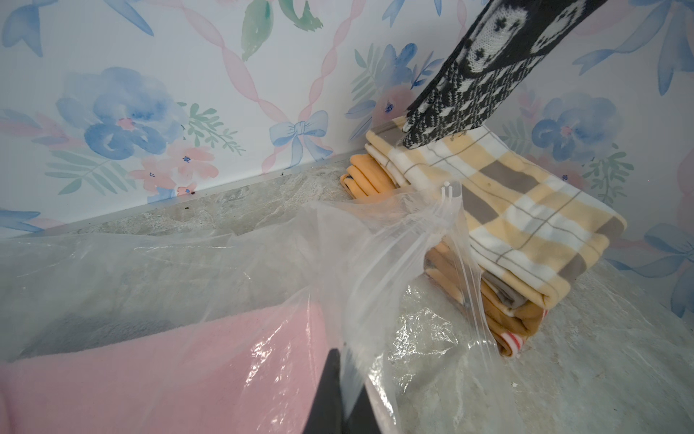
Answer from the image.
How much more depth does the spot at column 628, row 269 have than the spot at column 104, row 82? about 6.0 inches
Give me the depth of the black-and-white patterned blanket at pixel column 469, row 86. about 12.8 inches
Which is the closer of the two, the spot at column 441, row 297 or the spot at column 428, row 397? the spot at column 428, row 397
Find the depth of the spot at column 450, row 23. about 22.3 inches
So how far away from us is the spot at column 446, row 334 in this picture? about 14.7 inches
please estimate depth for the spot at column 53, row 26 about 11.7 inches
